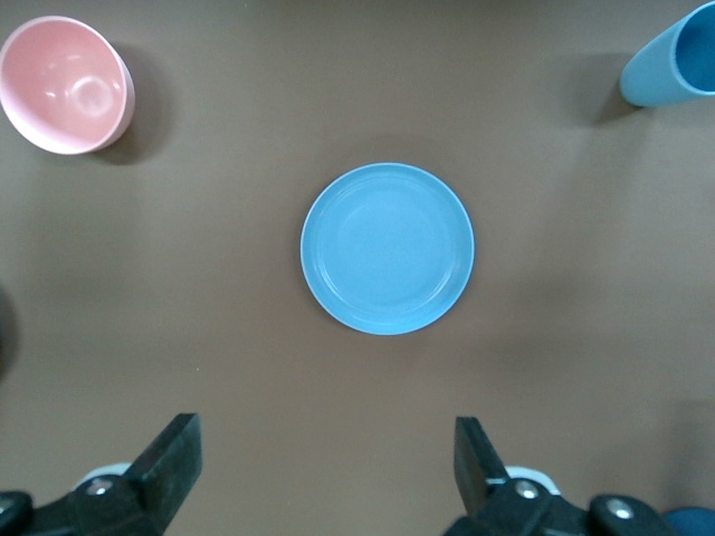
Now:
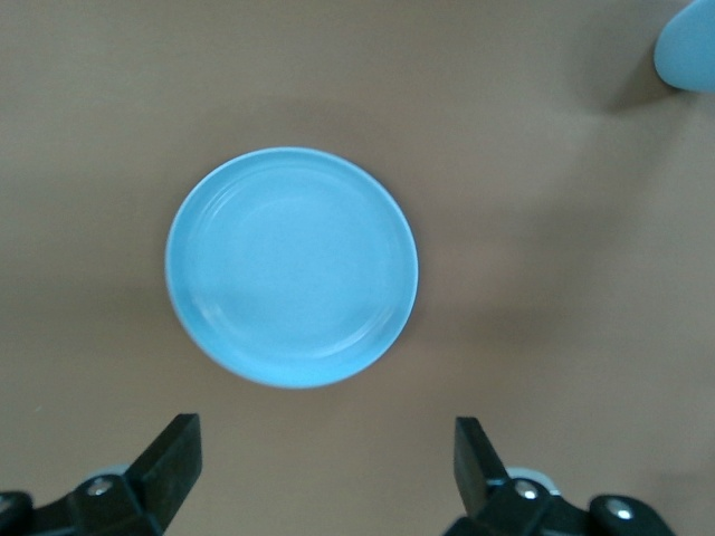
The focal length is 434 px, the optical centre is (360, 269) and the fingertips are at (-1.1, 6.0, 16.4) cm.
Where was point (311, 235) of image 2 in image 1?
[396, 224]
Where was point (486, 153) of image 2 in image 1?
[513, 160]
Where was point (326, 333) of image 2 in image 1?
[410, 295]
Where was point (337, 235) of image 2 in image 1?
[415, 223]
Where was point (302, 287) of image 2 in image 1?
[391, 262]
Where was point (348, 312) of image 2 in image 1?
[424, 278]
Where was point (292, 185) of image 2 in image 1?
[383, 190]
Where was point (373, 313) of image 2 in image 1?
[442, 278]
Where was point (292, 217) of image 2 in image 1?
[383, 212]
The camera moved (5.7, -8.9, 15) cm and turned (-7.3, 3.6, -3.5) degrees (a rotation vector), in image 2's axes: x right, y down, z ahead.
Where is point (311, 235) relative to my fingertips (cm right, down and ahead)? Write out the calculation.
Match in image 1: (396, 224)
Lens distortion: small
With the camera's turn undone = (396, 224) rotated by (7.3, -3.6, 3.5) degrees = (374, 169)
Disparity in y = 169 - 235 = -66 px
Pixels from centre = 169 - 269 = -100 px
Depth = (focal length * move down - pixels from centre * move ahead) / disparity = (434 * (-8.9) - (-100) * 15) / (-66) = (-3862.6 - (-1500)) / (-66) = -2362.6 / (-66) = 35.8 cm
Right of the camera = (x - centre x) * depth / focal length = (311 - 360) * 35.8 / 434 = -4.0 cm
Down from the camera = (y - centre y) * depth / focal length = (235 - 269) * 35.8 / 434 = -2.8 cm
From the fingertips = (right, down, depth) - fingertips = (-4.0, -2.8, 35.8) - (-1.1, 6.0, 16.4) = (-2.9, -8.8, 19.4) cm
Is that point where the fingertips would close? no
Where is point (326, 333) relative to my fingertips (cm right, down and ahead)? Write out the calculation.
Match in image 1: (410, 295)
Lens distortion: small
With the camera's turn undone = (410, 295) rotated by (7.3, -3.6, 3.5) degrees = (383, 242)
Disparity in y = 242 - 333 = -91 px
Pixels from centre = 242 - 269 = -27 px
Depth = (focal length * move down - pixels from centre * move ahead) / disparity = (434 * (-8.9) - (-27) * 15) / (-91) = (-3862.6 - (-405)) / (-91) = -3457.6 / (-91) = 38.0 cm
Right of the camera = (x - centre x) * depth / focal length = (326 - 360) * 38.0 / 434 = -3.0 cm
Down from the camera = (y - centre y) * depth / focal length = (333 - 269) * 38.0 / 434 = 5.6 cm
From the fingertips = (right, down, depth) - fingertips = (-3.0, 5.6, 38.0) - (-1.1, 6.0, 16.4) = (-1.9, -0.4, 21.6) cm
Is that point where the fingertips would close? no
